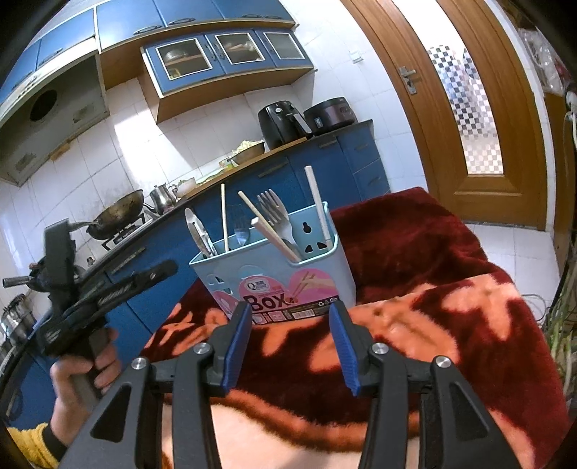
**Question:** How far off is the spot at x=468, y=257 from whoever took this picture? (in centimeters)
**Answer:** It's 20.3 centimeters away.

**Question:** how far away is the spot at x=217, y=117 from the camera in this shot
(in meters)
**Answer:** It's 1.166 meters away.

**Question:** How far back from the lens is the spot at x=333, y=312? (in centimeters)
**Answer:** 11.1 centimeters from the camera.

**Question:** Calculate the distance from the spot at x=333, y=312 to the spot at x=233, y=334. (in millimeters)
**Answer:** Just about 52 millimeters.

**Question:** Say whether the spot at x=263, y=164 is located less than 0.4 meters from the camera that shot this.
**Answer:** no

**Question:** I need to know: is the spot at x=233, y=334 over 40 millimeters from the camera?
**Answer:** yes

